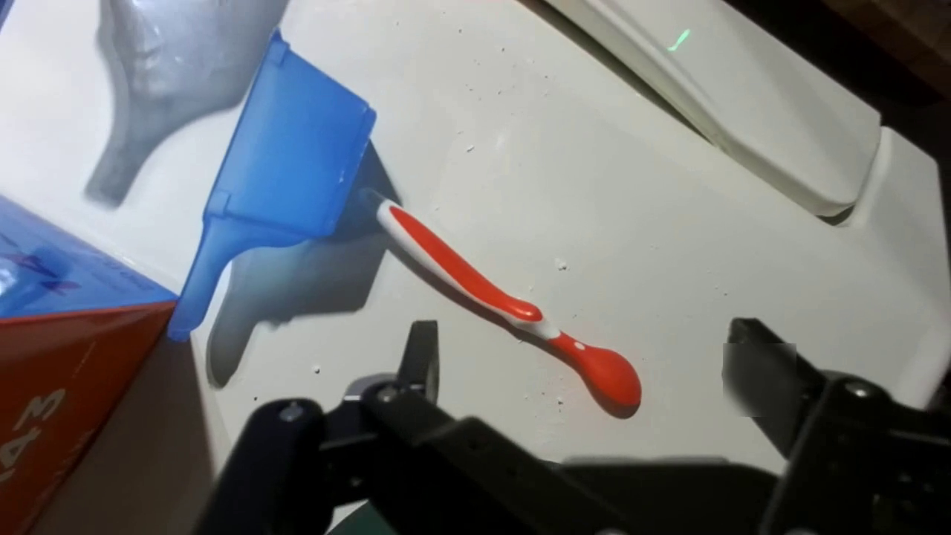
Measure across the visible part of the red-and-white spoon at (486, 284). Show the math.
Actual span ≈ 17.1 cm
Edges: (361, 194), (640, 396)
Span in pixels = √((640 − 361)² + (396 − 194)²) = 344 px
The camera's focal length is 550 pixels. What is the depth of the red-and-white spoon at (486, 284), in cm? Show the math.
Distance = focal length × actual span / span in pixels = 550 × 17.1 / 344 = 27.3 cm
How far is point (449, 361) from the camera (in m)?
0.27
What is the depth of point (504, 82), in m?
0.28
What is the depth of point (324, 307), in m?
0.27
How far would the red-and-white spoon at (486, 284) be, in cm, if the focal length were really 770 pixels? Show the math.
Distance = focal length × actual span / span in pixels = 770 × 17.1 / 344 = 38.3 cm
